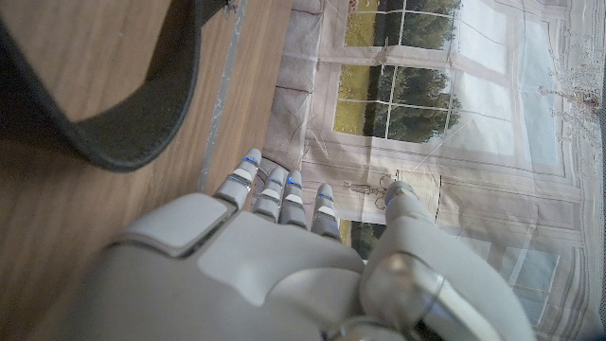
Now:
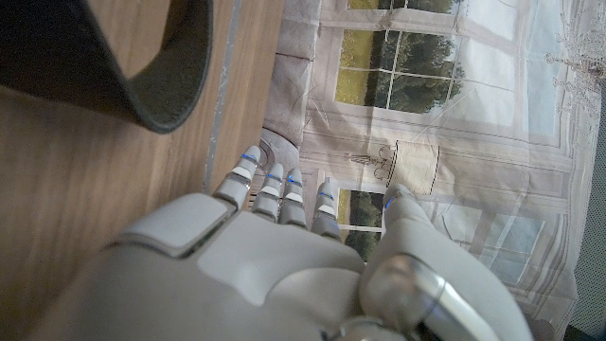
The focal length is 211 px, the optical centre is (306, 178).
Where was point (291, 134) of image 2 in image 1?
[289, 163]
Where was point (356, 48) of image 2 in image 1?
[353, 81]
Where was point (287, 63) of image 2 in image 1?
[286, 96]
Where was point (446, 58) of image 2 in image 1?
[442, 90]
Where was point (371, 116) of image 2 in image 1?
[370, 146]
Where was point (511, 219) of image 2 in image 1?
[523, 252]
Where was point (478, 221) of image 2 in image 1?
[488, 254]
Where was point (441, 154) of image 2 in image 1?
[443, 184]
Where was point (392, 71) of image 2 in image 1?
[389, 102]
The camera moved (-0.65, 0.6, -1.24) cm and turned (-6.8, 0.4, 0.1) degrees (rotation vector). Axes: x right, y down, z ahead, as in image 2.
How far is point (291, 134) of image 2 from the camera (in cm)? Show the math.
Same point in image 1: (289, 163)
Lens distortion: small
Corrected for the turn = (289, 163) rotated by (6.8, -0.4, -0.1) degrees = (287, 138)
Parallax in x = 287 - 291 = -4 px, too small to triangulate
Estimated depth ≈ 50.6 cm
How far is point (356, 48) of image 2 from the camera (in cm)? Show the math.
Same point in image 1: (353, 81)
Lens distortion: small, but non-square pixels can throw off triangulation
Estimated depth ≈ 48.5 cm
